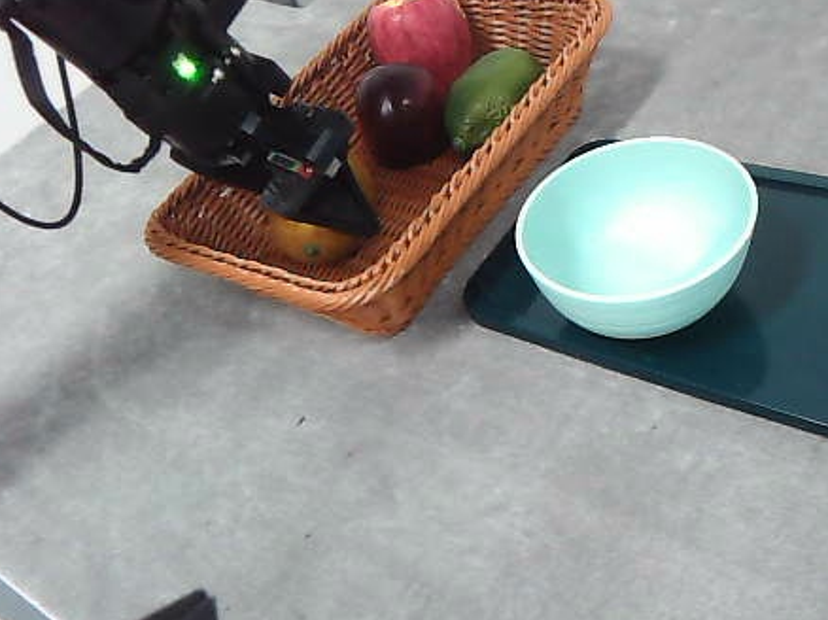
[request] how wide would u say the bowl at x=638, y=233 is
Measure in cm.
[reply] About 11.8 cm.
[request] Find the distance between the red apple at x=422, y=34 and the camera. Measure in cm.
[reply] About 56.3 cm.
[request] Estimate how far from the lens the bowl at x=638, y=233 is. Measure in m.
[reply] About 0.471 m.
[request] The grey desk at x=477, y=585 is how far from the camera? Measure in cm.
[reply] About 38.5 cm.
